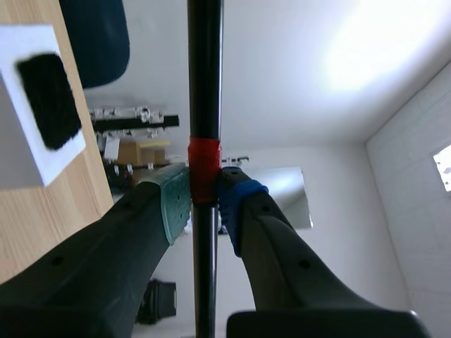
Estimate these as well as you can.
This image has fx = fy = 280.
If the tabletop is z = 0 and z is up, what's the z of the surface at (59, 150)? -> Around 76 millimetres
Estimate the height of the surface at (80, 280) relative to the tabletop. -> Around 211 millimetres
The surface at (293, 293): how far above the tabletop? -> Around 255 millimetres
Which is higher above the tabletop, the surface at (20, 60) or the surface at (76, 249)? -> The surface at (76, 249)
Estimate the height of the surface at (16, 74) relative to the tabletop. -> Around 70 millimetres
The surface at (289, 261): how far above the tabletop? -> Around 257 millimetres
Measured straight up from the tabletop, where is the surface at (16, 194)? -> Around 0 millimetres
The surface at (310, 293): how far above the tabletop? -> Around 259 millimetres
